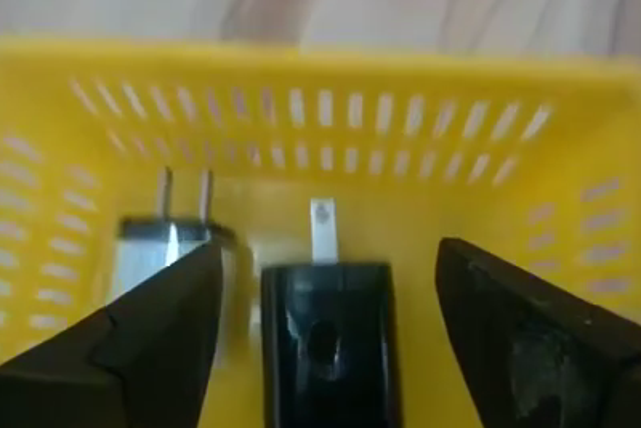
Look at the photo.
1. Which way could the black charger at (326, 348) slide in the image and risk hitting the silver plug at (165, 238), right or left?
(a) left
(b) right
(a)
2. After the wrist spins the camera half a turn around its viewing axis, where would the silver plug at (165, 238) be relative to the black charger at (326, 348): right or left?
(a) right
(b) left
(a)
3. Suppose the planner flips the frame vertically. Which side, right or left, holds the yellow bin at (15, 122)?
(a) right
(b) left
(b)
